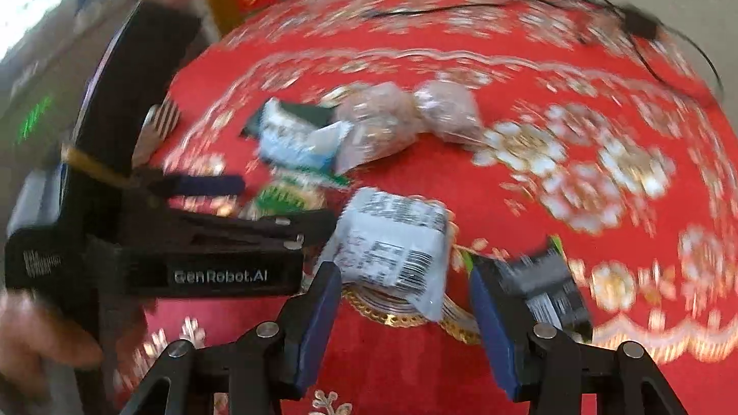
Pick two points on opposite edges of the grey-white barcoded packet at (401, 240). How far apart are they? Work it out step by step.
Physical size: about 5.3 cm
Opposite edges: (379, 291), (420, 198)
Size in the image = sqrt((420 - 379)^2 + (291 - 198)^2) = 102 px
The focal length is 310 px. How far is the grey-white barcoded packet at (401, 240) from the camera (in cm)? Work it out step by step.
Distance from the camera = focal length * physical size / size in the image = 310 * 5.3 / 102 = 16.1 cm
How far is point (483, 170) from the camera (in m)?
0.206
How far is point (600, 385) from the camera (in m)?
0.061
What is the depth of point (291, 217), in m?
0.147
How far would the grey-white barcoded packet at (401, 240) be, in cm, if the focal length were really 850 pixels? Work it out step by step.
Distance from the camera = focal length * physical size / size in the image = 850 * 5.3 / 102 = 44.2 cm
